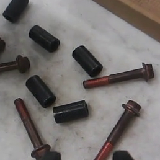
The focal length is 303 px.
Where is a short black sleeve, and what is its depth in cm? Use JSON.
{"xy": [70, 111], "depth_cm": 30.8}
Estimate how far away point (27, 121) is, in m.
0.319
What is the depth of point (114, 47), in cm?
34.3
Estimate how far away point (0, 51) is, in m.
0.364
